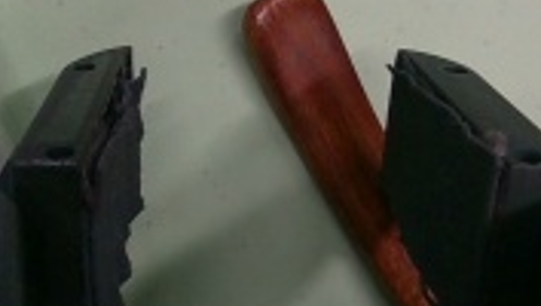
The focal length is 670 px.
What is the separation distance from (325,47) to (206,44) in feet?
0.071

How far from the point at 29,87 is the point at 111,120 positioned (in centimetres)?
3.6

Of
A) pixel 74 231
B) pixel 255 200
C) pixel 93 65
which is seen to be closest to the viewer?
pixel 74 231

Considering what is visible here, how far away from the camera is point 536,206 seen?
7.4cm

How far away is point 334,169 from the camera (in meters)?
0.118

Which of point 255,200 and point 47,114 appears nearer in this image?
point 47,114

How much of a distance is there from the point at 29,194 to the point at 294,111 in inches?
2.35

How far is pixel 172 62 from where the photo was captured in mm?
118

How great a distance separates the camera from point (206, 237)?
0.112 metres

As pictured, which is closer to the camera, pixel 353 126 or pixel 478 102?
pixel 478 102

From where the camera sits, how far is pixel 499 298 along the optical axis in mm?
78

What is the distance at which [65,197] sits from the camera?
0.068 m

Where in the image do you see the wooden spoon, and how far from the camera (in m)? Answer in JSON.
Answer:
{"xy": [319, 96], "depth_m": 0.119}

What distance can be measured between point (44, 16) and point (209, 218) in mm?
46

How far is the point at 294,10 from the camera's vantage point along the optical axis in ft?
0.396

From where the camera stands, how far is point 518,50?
137mm

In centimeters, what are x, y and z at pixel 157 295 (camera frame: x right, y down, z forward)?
(-1.8, 2.3, 10.8)

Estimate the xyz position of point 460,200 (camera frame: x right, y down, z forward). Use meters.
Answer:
(0.021, 0.005, 0.079)
